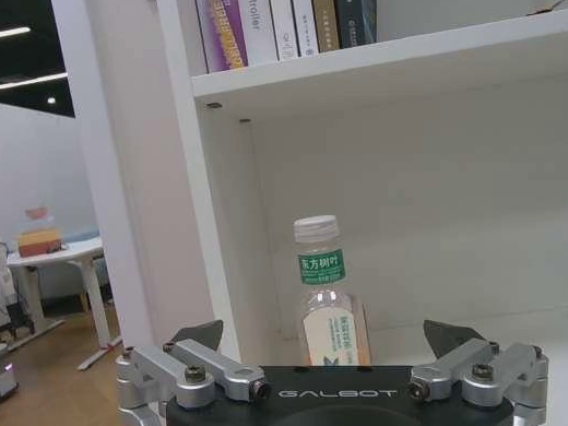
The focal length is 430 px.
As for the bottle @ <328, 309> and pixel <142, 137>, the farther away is pixel <142, 137>.
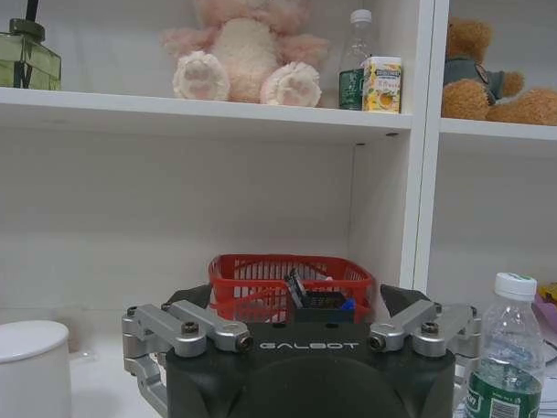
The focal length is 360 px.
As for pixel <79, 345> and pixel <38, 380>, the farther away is pixel <79, 345>.
